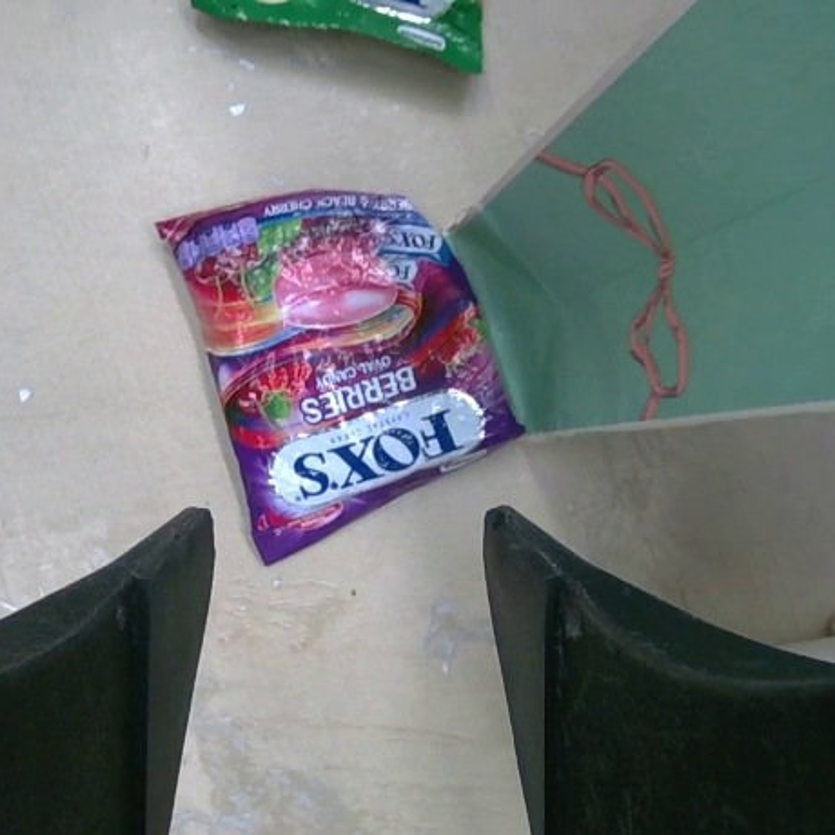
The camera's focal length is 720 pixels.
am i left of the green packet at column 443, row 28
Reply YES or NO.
YES
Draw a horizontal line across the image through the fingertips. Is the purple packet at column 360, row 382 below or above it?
The purple packet at column 360, row 382 appears above the fingertips in the image.
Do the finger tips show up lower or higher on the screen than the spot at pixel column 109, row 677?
In the picture, the finger tips appear higher than the spot at pixel column 109, row 677.
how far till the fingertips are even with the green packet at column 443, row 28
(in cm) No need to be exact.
Estimated 27cm.
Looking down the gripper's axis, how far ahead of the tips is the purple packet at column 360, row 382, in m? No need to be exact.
Around 0.14m forward.
